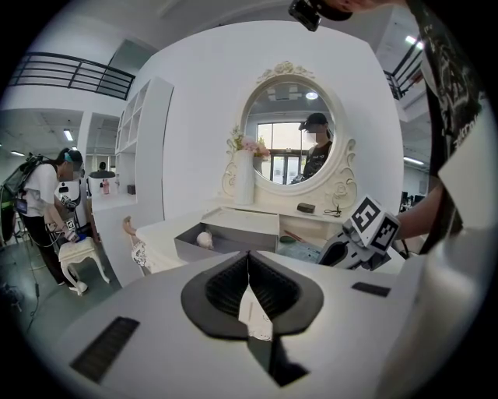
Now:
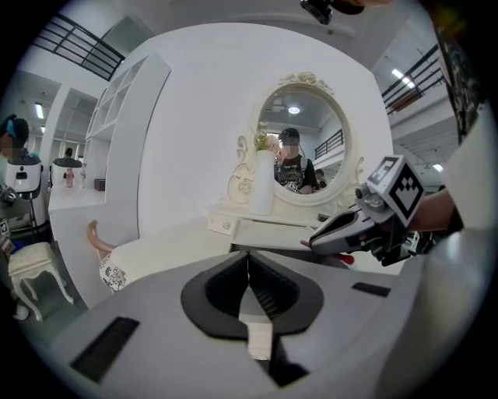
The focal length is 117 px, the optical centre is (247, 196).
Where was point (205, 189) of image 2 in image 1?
[207, 186]
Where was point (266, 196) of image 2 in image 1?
[245, 189]
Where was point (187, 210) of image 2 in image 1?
[197, 203]
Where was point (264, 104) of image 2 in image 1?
[246, 105]
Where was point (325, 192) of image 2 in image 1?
[309, 181]
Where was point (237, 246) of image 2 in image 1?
[204, 224]
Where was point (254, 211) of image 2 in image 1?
[237, 201]
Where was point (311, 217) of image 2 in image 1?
[294, 205]
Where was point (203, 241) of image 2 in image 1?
hidden
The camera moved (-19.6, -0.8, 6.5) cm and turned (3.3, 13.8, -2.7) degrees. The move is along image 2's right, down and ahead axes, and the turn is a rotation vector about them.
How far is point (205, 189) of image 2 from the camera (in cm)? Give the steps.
Match in image 1: (207, 186)
Lens distortion: small
Without the rotation = (207, 186) rotated by (-3.3, -13.8, 2.7) degrees = (173, 189)
Parallax in x = 173 - 205 = -32 px
Pixels from centre = 173 - 247 = -74 px
Depth = (focal length × move right - pixels from centre × move ahead) / parallax = (117 × (-19.6) - (-74) × 6.5) / (-32) = (-2293.2 - (-481)) / (-32) = -1812.2 / (-32) = 56.6 cm
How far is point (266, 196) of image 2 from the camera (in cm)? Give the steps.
Match in image 1: (245, 189)
Lens distortion: small
Without the rotation = (245, 189) rotated by (-3.3, -13.8, 2.7) degrees = (216, 195)
Parallax in x = 216 - 266 = -50 px
Pixels from centre = 216 - 247 = -31 px
Depth = (focal length × move right - pixels from centre × move ahead) / parallax = (117 × (-19.6) - (-31) × 6.5) / (-50) = (-2293.2 - (-201.5)) / (-50) = -2091.7 / (-50) = 41.8 cm
